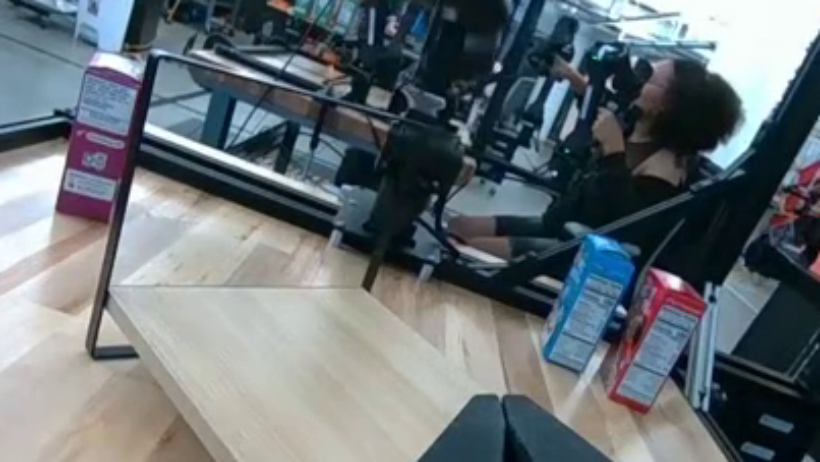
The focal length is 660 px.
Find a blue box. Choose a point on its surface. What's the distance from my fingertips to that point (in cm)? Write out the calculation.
Where the fingertips would meet: at (508, 427), depth: about 11.0 cm
Blue box: at (599, 277), depth: about 63.9 cm
Forward = object depth - fingertip depth = 63.9 - 11.0 = 52.9 cm
Right of the fingertips: about 13.7 cm
Down from the fingertips: about -5.3 cm
Distance = sqrt(forward^2 + right^2 + down^2) = sqrt(52.9^2 + 13.7^2 + (-5.3)^2) = 54.9 cm
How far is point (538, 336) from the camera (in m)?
0.729
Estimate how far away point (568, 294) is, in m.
0.664
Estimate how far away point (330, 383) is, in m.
0.380
